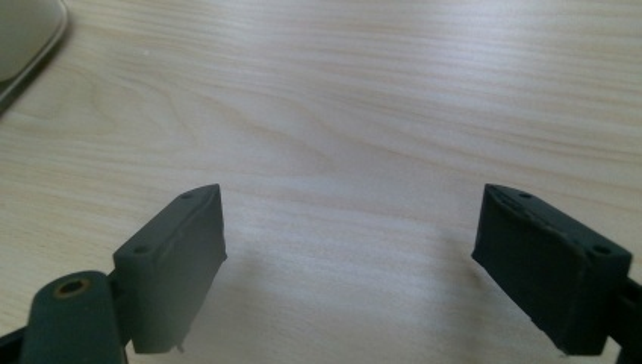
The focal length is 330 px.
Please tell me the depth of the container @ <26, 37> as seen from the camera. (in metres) About 0.147 metres
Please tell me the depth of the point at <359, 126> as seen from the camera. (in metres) About 0.137 metres
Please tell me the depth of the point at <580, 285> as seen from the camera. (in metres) About 0.062 metres
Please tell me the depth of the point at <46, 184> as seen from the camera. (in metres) About 0.128 metres
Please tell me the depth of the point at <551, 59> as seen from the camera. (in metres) About 0.151 metres
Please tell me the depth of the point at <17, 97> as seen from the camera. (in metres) About 0.150 metres
